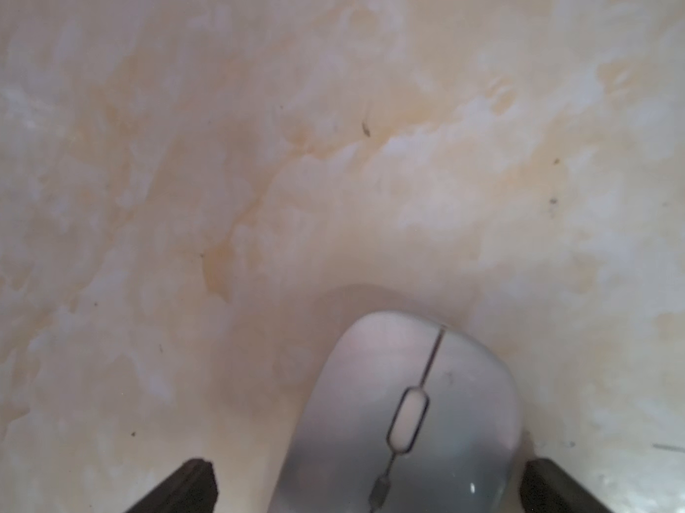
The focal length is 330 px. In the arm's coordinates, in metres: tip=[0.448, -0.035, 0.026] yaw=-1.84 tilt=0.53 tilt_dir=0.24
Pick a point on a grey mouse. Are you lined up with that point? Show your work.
Grey mouse: at (399, 460)
Going straight down, the gripper lands at: (362, 479)
Error right in the picture ≈ 0.011 m
Error up in the picture ≈ 0.007 m
Picture right, in the arm's axes = (cos(yaw), sin(yaw)) = (cos(-1.84), sin(-1.84)) = (-0.266, -0.964)
Picture up, in the arm's axes = (-sin(yaw), cos(yaw)) = (0.964, -0.266)
Move = error right · picture right + error up · picture up = 0.011 · (-0.266, -0.964) + 0.007 · (0.964, -0.266) = (0.004, -0.012) m
New position = tip + move = (0.448, -0.035) + (0.004, -0.012) = (0.452, -0.047) m
Distance to move = √(0.004² + (-0.012)²) = 0.013 m
Lined up (within 0.02 m)? 0.013 < 0.02, so yes
